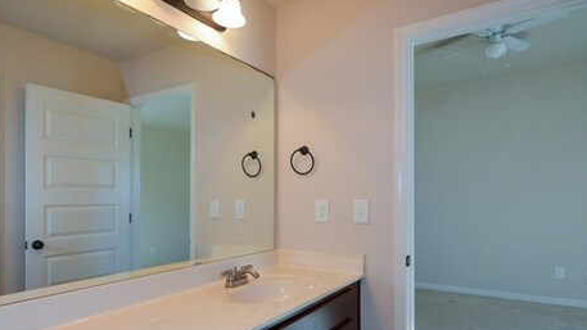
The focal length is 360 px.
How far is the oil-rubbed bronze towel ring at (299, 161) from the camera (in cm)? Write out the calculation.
Endpoints: (303, 145), (303, 176)
Actual size ≈ 18.4 cm
Size in the image = 176 - 145 = 31 px
Depth = focal length · actual size / size in the image = 360 · 18.4 / 31 = 213.7 cm
